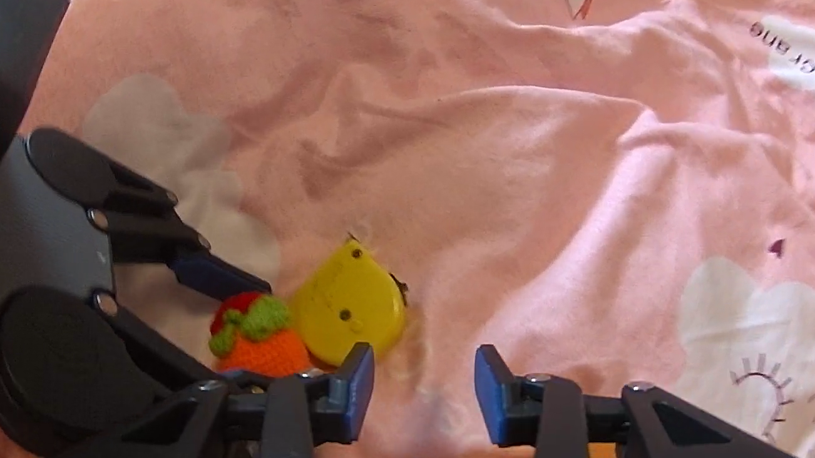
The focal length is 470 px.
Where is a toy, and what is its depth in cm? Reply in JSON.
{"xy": [352, 301], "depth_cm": 20.5}
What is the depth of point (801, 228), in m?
0.236
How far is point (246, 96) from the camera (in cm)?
22.7
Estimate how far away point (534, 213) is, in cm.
24.8
